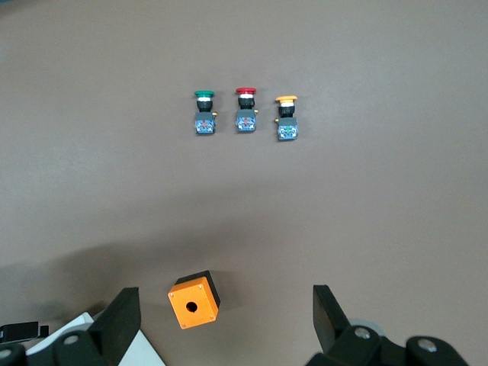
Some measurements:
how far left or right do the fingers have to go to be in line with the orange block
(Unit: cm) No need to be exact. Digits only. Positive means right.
-8

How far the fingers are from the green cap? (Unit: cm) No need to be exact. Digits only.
44

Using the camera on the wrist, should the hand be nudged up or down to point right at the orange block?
down

